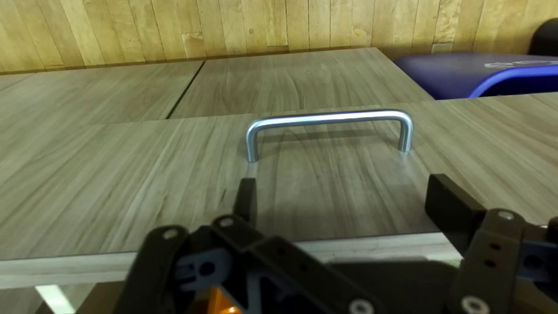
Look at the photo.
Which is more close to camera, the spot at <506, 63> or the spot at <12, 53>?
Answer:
The spot at <506, 63>.
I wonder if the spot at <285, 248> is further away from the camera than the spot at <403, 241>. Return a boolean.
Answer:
False
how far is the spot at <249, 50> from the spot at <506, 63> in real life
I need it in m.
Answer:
0.603 m.
